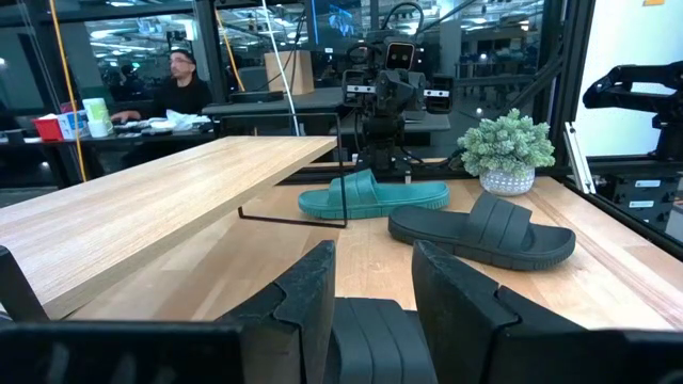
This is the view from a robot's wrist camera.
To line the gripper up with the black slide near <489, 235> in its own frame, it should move 16.4 cm to the right and 13.2 cm down.
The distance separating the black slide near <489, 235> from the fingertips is 35.0 cm.
